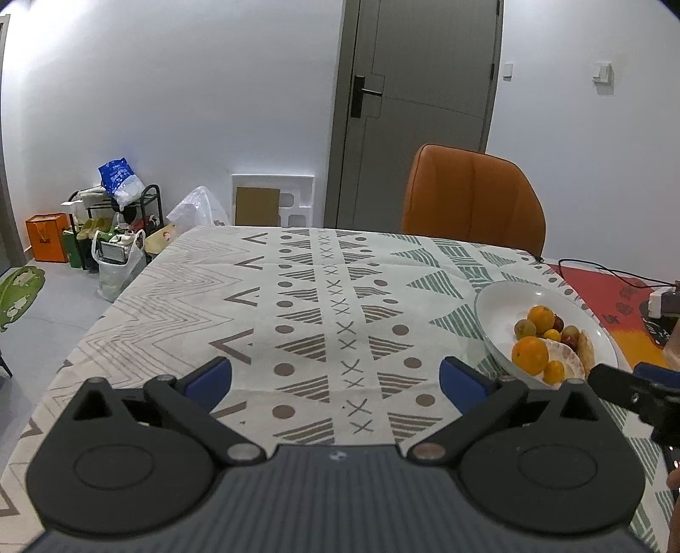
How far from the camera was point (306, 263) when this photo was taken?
455mm

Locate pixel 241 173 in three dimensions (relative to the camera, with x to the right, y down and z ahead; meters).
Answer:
(-0.533, -0.615, 1.632)

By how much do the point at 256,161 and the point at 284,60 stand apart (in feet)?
1.913

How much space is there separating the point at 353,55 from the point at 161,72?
1067mm

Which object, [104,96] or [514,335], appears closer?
[514,335]

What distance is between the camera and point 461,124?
5.055 feet

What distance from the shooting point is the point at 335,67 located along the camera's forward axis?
1.363m

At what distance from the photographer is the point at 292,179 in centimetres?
165.4

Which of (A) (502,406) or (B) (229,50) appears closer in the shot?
(A) (502,406)

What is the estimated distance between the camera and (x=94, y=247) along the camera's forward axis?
4.426 feet

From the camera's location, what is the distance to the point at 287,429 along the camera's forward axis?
232 millimetres

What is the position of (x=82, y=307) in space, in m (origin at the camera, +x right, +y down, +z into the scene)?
(-1.439, 0.130, 1.355)

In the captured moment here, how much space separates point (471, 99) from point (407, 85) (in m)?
0.389

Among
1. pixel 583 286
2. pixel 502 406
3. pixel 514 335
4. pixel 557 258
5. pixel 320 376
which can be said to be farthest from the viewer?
pixel 557 258

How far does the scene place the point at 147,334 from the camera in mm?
293

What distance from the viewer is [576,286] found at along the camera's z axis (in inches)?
19.95

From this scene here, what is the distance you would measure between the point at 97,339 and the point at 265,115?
1545 millimetres

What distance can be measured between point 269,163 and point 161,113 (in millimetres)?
729

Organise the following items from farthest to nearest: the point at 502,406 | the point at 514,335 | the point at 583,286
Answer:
the point at 583,286, the point at 514,335, the point at 502,406

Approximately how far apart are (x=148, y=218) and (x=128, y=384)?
1739 mm

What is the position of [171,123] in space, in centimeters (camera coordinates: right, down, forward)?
(-93.8, -90.3, 143.9)

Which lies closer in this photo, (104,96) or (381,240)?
(381,240)

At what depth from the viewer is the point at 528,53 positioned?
1.043 metres
